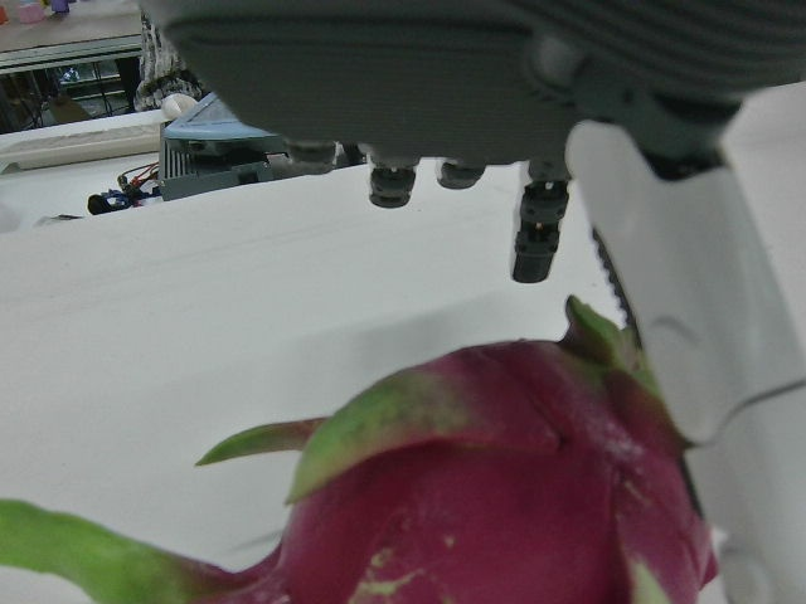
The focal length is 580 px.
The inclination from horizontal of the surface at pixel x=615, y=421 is 16 deg.
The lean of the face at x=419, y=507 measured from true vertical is 78 deg.
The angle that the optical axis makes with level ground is 35 deg.
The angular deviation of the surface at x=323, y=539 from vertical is 56 deg.
